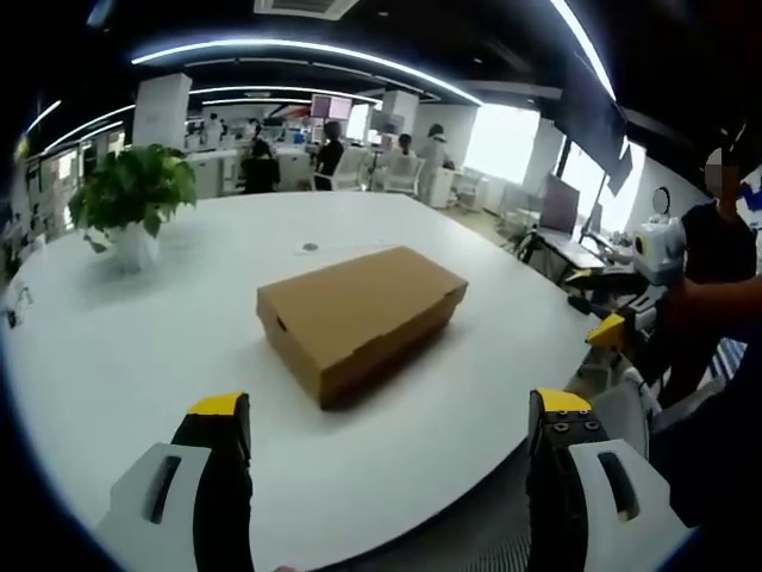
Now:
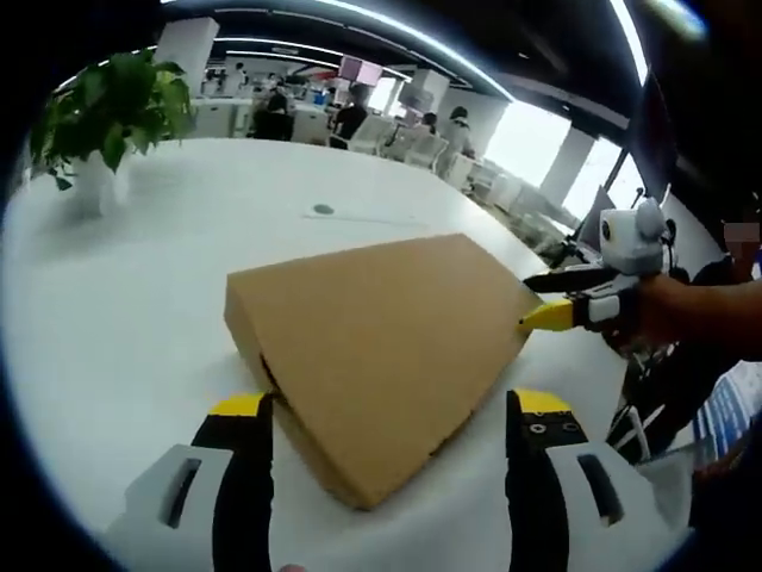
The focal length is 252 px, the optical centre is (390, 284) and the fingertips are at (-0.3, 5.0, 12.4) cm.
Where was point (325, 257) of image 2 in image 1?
[315, 272]
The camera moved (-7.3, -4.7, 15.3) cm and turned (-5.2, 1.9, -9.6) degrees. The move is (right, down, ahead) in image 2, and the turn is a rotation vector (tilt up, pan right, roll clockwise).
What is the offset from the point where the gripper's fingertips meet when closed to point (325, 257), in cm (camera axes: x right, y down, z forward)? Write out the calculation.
Same point in image 1: (315, 272)
Lens distortion: too large to triangulate
Depth: about 17.6 cm
Right of the camera = (x - centre x) * depth / focal length = (325 - 390) * 17.6 / 252 = -4.5 cm
Down from the camera = (y - centre y) * depth / focal length = (257 - 284) * 17.6 / 252 = -1.9 cm
From the fingertips = (right, down, depth) - fingertips = (-4.5, -1.9, 17.6) - (-0.3, 5.0, 12.4) = (-4.2, -6.9, 5.2) cm
Between the fingers? no
